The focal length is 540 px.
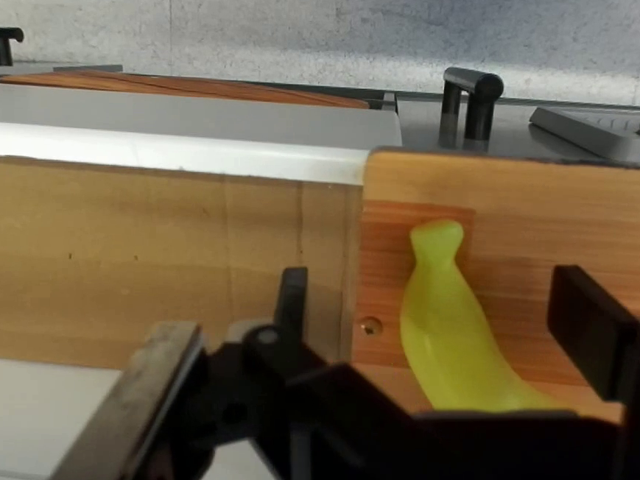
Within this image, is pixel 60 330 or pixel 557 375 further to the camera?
pixel 60 330

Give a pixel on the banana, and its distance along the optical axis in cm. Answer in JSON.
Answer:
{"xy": [451, 328], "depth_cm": 16.2}

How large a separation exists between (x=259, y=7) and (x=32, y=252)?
1.690 feet

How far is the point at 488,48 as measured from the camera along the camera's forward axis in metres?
0.670

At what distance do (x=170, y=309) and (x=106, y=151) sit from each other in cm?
12.6

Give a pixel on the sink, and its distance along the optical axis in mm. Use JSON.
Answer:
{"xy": [95, 263], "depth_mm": 303}

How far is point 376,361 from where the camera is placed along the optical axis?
0.185 m

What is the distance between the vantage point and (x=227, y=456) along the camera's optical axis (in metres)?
0.268

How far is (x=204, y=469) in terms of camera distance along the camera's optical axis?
114 mm

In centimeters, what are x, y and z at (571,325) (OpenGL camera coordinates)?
(7.2, -2.4, -15.1)

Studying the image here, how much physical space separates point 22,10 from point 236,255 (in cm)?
69.8

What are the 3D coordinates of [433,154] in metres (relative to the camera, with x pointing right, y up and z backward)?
(0.034, 0.025, -0.158)

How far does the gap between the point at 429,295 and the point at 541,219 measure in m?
0.040

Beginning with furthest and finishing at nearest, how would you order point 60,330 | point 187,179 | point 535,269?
1. point 60,330
2. point 187,179
3. point 535,269

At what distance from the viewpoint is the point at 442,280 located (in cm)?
16.3

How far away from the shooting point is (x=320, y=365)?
0.104m

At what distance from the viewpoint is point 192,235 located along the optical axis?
11.28 inches

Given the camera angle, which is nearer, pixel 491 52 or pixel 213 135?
pixel 213 135

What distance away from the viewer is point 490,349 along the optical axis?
16.4cm
